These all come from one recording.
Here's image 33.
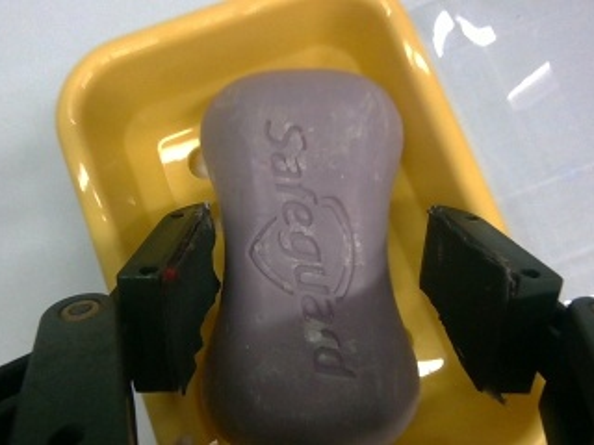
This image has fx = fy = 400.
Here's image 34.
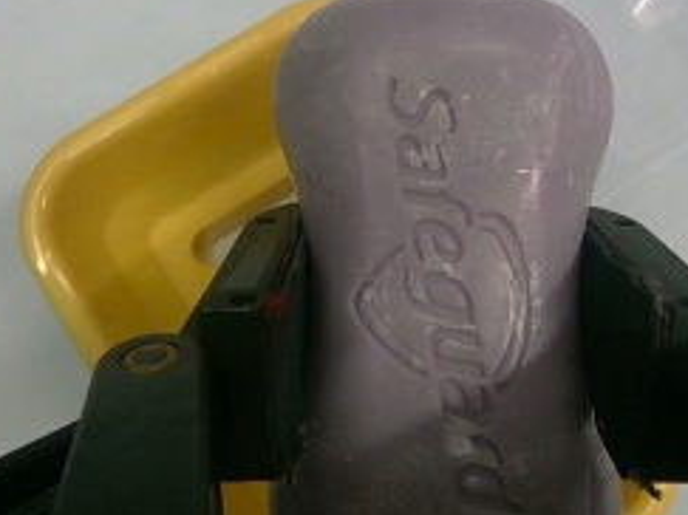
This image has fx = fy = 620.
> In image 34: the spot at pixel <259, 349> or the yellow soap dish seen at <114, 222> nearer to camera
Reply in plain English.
The nearer one is the spot at pixel <259, 349>.
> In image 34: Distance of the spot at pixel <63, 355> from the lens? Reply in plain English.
Maybe 16.2 cm.
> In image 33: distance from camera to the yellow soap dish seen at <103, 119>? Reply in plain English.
That's 10.6 cm.
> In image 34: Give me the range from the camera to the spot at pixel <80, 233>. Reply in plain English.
About 13.8 cm.
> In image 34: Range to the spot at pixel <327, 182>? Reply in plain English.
It's roughly 7.7 cm from the lens.
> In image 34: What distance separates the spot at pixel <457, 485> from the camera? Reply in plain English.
Its depth is about 7.2 cm.
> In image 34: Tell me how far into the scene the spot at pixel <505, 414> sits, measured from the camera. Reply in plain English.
Maybe 7.2 cm.
